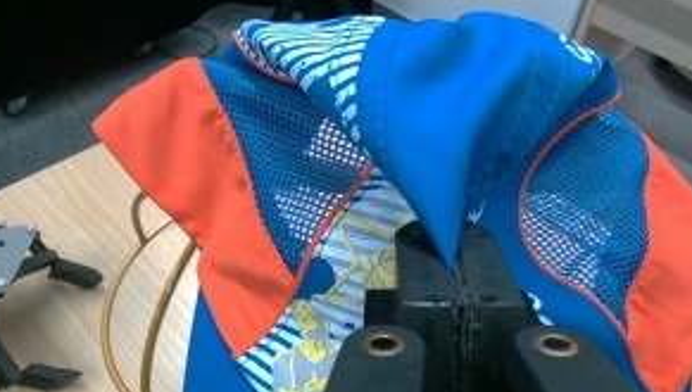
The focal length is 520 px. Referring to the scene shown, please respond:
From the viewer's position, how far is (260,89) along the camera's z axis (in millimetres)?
142

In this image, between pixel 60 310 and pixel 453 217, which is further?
pixel 60 310

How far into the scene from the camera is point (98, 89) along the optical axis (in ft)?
5.59

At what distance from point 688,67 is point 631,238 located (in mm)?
1398

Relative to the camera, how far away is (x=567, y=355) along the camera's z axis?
0.212 feet

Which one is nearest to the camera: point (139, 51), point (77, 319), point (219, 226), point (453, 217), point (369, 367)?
point (369, 367)

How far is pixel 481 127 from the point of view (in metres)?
0.11

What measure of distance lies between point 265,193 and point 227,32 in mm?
1817

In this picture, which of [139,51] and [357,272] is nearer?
[357,272]

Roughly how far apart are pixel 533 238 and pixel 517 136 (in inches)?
1.02

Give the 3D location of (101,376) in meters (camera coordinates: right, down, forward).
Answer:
(-0.205, 0.153, 0.447)

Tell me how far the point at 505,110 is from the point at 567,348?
62 millimetres

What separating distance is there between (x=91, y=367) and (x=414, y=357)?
1.524ft

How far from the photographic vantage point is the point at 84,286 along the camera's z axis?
19.55 inches

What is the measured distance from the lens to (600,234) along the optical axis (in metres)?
0.12

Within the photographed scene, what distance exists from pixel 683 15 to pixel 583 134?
1355mm

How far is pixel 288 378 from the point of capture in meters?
0.12

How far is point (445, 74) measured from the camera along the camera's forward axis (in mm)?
117

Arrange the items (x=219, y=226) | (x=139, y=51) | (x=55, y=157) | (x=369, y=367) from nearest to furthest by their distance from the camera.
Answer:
(x=369, y=367) < (x=219, y=226) < (x=55, y=157) < (x=139, y=51)

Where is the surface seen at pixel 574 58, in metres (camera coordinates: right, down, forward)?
(0.055, -0.033, 0.121)

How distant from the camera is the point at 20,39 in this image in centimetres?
148.2

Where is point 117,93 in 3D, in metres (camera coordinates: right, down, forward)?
(-0.698, -0.312, 1.688)

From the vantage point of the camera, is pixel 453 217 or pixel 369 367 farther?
pixel 453 217
